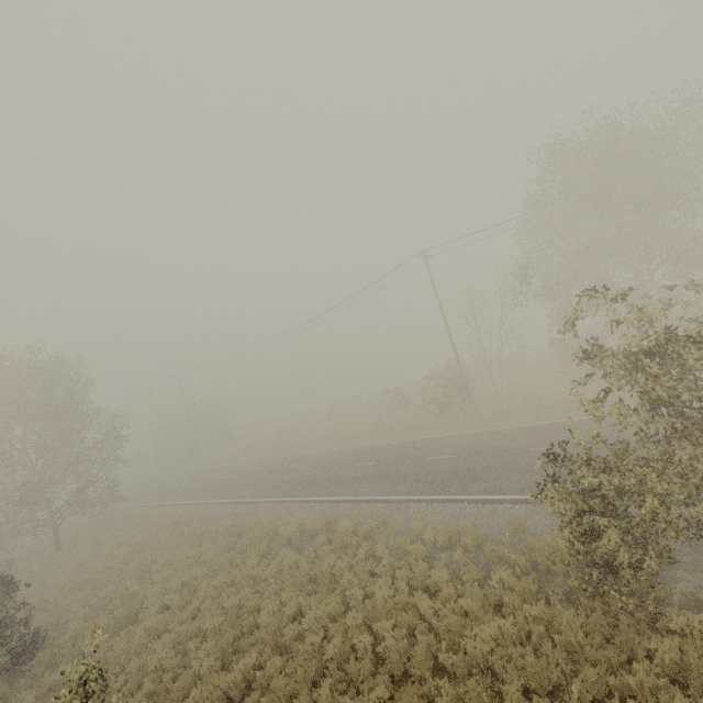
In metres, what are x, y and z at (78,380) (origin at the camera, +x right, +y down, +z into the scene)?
(-21.00, 2.24, 27.05)

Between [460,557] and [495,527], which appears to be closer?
[460,557]

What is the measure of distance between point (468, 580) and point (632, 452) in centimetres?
532

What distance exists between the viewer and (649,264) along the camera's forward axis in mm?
18203

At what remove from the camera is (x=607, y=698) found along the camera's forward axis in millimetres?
5910

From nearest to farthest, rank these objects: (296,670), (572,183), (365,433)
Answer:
(296,670) < (572,183) < (365,433)

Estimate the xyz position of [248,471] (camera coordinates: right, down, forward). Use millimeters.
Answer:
(-8323, 9747, 28484)

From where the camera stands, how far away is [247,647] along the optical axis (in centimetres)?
971

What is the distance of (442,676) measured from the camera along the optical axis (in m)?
7.22

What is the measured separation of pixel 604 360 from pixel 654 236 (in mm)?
15670

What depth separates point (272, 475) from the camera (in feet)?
82.1

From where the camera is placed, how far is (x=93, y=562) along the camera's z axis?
19.9 m

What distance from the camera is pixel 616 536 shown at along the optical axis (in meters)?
6.47

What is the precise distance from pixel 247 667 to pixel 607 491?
9210mm

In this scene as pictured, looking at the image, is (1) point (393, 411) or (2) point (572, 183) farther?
(1) point (393, 411)

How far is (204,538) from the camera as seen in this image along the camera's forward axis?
56.4ft

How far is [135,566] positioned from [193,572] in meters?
5.69

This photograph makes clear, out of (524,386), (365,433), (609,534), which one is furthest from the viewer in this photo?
(365,433)

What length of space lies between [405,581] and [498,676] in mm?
3551

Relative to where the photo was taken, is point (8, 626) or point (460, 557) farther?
point (8, 626)

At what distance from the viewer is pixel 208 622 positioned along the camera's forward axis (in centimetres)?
1048
